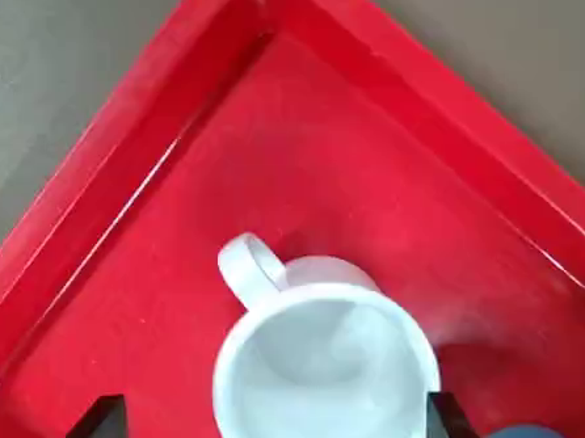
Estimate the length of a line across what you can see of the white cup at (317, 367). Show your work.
True size ≈ 7.4 cm
Endpoints: (216, 363), (438, 372)
Apparent size = √((438 - 216)² + (372 - 363)²) = 222 px
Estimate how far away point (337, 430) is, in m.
0.19
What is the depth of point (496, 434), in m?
0.24
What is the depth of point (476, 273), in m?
0.23
